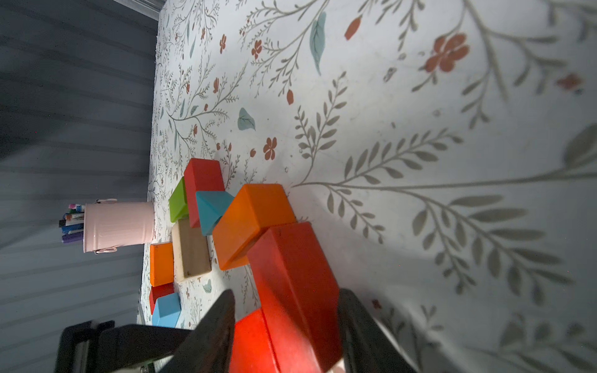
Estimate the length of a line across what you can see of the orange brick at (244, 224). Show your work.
True size ≈ 6.3 cm
Endpoints: (215, 250), (284, 191)
Apparent size = √((284 − 215)² + (250 − 191)²) = 91 px
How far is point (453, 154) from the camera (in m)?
0.074
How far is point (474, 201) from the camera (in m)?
0.070
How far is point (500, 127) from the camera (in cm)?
6.5
